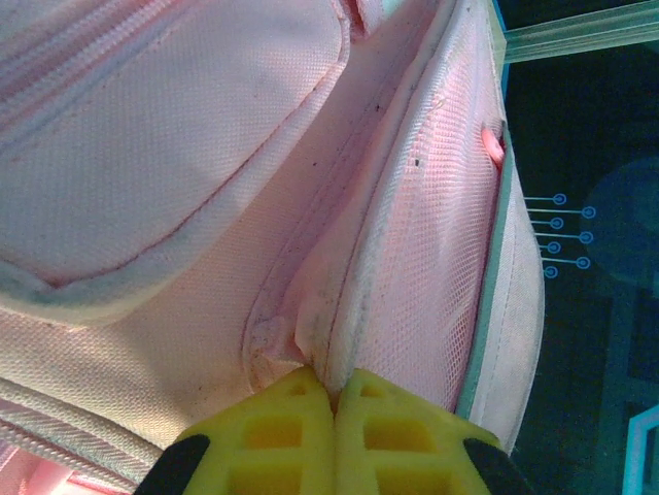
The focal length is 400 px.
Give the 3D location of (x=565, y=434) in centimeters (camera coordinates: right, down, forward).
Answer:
(32.5, 25.8, 54.5)

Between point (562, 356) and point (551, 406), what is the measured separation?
73mm

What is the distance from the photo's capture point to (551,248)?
58.6 cm

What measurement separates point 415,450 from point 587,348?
0.595 metres

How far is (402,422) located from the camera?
7.0cm

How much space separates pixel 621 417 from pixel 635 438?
0.088ft

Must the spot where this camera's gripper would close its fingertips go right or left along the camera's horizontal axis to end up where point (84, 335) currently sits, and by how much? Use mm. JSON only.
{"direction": "left", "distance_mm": 53}

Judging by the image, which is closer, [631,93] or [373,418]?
[373,418]

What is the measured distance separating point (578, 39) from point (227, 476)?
739 millimetres

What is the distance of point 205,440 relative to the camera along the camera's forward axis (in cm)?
6.2

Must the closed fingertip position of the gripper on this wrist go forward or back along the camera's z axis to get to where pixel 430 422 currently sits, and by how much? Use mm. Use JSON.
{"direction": "back", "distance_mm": 26}

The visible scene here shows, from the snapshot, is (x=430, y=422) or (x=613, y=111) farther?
(x=613, y=111)

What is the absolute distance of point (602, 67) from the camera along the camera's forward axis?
585mm

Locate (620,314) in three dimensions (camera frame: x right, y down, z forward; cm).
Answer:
(39.0, 9.0, 53.2)

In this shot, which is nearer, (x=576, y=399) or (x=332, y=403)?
(x=332, y=403)

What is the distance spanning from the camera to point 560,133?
602 mm

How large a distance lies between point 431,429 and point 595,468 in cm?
62.3

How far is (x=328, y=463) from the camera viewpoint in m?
0.057

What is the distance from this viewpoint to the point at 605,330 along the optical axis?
0.537m

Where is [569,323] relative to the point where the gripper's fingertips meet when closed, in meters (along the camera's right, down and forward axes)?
(0.338, 0.073, 0.467)

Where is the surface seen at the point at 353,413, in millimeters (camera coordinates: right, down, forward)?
(4, 29, 70)

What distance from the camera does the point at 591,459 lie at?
1.727ft

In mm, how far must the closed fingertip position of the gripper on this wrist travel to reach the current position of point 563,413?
593

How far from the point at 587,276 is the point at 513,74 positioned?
343mm

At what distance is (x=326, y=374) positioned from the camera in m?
0.082
